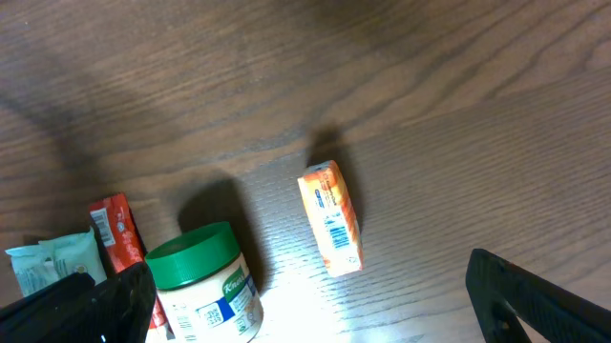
Input: Left or right of the gripper: the jar at pixel (206, 291)?
Output: Left.
Input: Is it the red pack at pixel (111, 214) or the orange box at pixel (326, 196) that's closer to the gripper fingers?
Output: The orange box.
Input: Should the arm shift up or down, in the image from its camera, to be aimed at the jar at pixel (206, 291)?
Output: Down.
